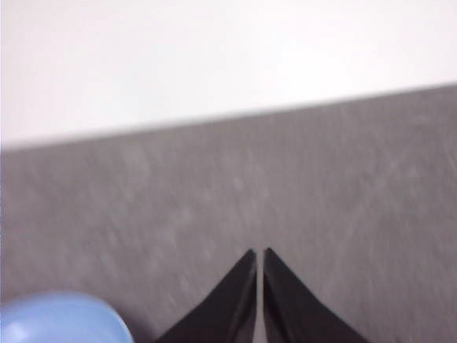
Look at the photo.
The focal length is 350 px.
- Where do I need to move, side to side and up and down, to be pointing at the blue plate @ (64, 327)?
- left: 16.6 cm / down: 15.9 cm
- Along the gripper's forward direction, how far do the fingertips have left to the blue plate @ (64, 327)?
- 13.2 cm
